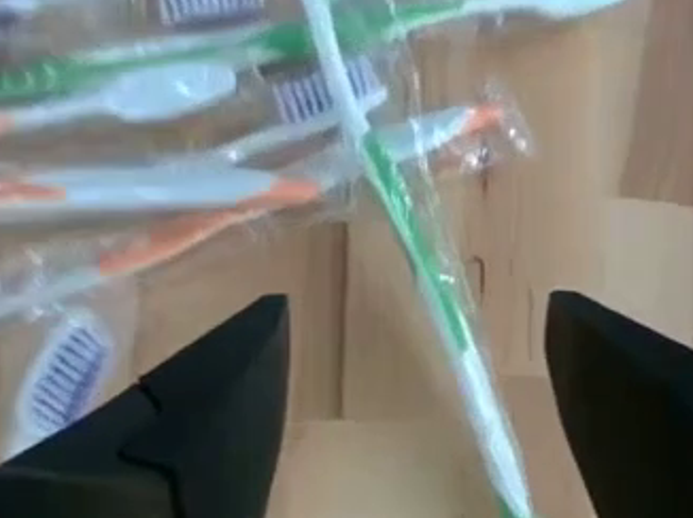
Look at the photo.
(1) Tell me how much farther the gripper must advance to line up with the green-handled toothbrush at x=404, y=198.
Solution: about 7.3 centimetres
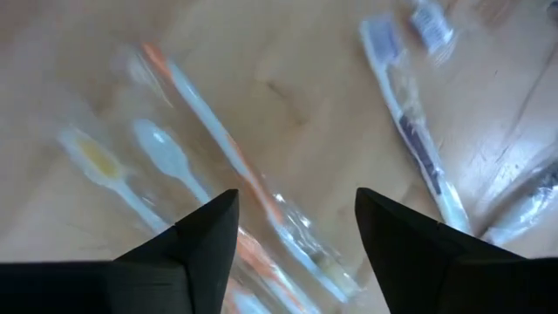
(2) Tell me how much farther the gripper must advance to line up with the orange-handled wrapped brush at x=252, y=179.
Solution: about 5.1 centimetres
